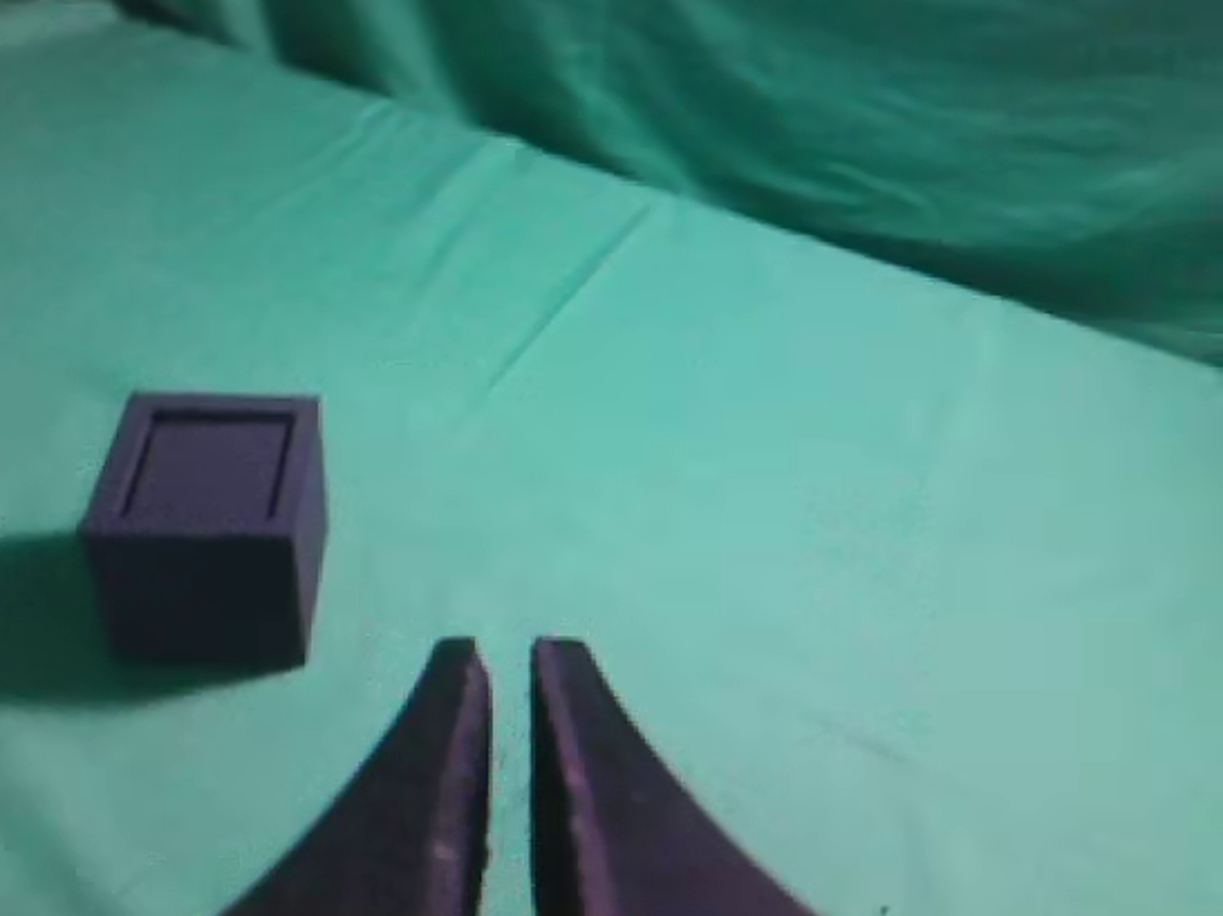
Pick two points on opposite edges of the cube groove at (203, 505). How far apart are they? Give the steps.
True span ~ 11.9 cm
Endpoints: (199, 669), (206, 394)
Span in the image = sqrt((206 - 199)**2 + (669 - 394)**2) = 275 px
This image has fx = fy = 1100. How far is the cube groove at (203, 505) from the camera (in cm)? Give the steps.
Distance from the camera = focal length * true span / span in the image = 1100 * 11.9 / 275 = 47.6 cm
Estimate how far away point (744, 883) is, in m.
0.073
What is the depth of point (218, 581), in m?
0.444
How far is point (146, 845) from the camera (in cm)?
41.3
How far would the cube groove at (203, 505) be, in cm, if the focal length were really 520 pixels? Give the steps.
Distance from the camera = focal length * true span / span in the image = 520 * 11.9 / 275 = 22.5 cm
